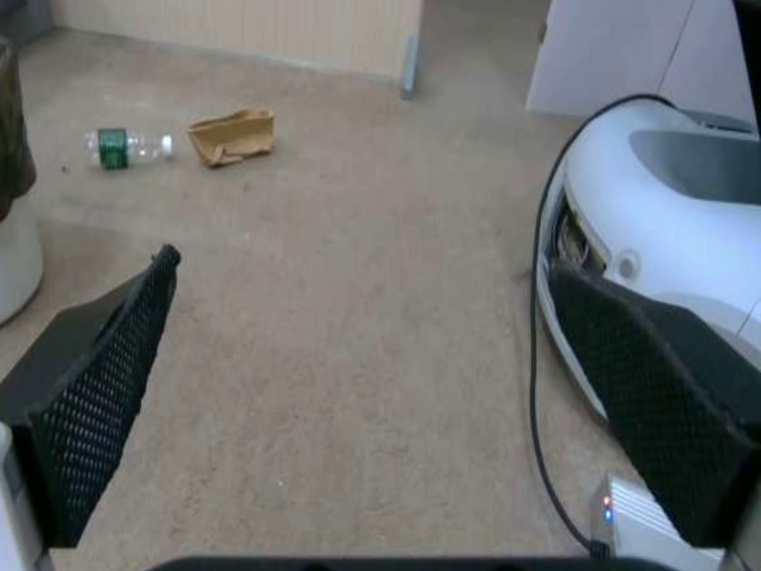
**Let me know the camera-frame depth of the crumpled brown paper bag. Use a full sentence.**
The camera is 0.977 m from the crumpled brown paper bag.

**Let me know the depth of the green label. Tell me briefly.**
The camera is 0.911 m from the green label.

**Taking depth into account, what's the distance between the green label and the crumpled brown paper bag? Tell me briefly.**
About 0.226 m, straight-line.

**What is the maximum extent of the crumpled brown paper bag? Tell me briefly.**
Probably 0.185 m.

